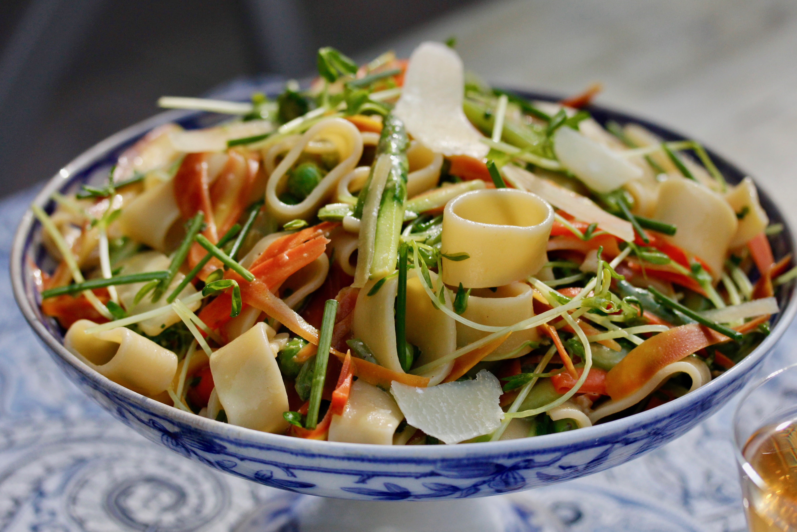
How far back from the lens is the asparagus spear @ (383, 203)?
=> Maybe 34.9 centimetres.
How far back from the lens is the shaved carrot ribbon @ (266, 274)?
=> Maybe 34.5 centimetres.
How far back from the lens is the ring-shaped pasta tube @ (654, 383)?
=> Maybe 33.1 centimetres.
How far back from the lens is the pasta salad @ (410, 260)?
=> Maybe 34.0 centimetres.
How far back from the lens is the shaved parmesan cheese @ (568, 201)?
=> Maybe 37.6 centimetres.
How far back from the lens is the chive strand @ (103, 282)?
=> Maybe 36.6 centimetres.
